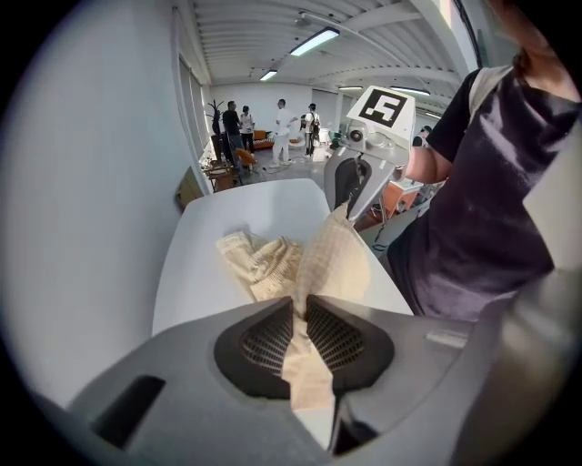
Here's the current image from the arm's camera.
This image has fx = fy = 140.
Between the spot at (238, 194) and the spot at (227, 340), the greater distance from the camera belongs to the spot at (238, 194).
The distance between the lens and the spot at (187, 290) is 27 centimeters.
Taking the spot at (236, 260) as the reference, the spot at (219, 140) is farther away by 197 centimeters.
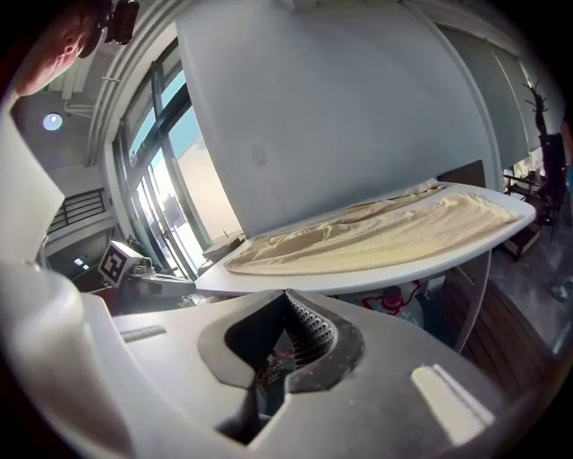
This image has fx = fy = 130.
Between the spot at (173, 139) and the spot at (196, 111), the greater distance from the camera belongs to the spot at (173, 139).
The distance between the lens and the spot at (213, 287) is 43 centimeters.
